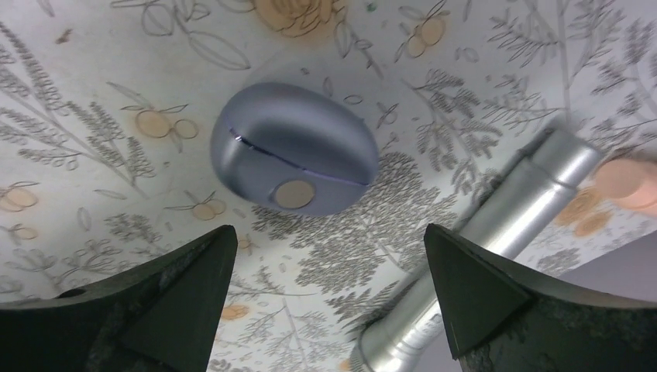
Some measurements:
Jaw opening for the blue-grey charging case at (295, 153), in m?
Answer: about 0.061 m
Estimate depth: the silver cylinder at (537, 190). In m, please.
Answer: about 0.171 m
